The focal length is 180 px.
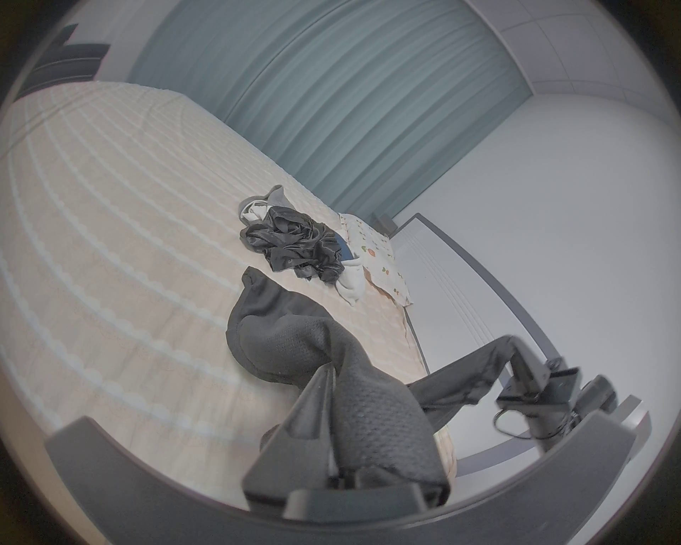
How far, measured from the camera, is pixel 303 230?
1.639ft

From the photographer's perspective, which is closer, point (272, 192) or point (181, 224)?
point (181, 224)

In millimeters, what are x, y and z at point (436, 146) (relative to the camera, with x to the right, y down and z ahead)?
(857, -1111, 1310)

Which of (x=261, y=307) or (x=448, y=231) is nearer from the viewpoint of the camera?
(x=261, y=307)

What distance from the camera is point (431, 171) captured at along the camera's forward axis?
144.8 cm

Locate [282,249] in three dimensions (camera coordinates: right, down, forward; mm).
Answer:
(-143, -56, 454)

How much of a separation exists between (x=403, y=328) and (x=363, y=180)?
50.75 inches

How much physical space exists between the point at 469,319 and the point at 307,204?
0.950 meters

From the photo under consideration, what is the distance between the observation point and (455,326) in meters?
0.661

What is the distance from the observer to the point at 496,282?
61.3 centimetres

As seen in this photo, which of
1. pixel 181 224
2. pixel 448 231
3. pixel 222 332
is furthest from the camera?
pixel 448 231

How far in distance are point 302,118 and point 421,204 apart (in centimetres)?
121.1

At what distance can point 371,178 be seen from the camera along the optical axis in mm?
1505

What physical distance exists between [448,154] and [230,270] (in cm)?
190.7

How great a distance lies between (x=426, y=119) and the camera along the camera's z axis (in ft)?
3.867

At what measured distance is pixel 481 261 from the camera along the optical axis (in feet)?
2.393

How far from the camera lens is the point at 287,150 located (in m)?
1.322

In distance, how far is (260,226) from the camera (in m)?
0.423

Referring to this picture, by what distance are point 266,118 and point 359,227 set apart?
1198 millimetres

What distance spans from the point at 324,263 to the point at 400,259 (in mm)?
781

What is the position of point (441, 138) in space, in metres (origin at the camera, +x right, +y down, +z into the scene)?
(0.896, -1.171, 1.270)

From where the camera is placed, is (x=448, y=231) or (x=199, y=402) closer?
(x=199, y=402)

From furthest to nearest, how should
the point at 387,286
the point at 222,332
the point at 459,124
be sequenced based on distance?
the point at 459,124 → the point at 387,286 → the point at 222,332
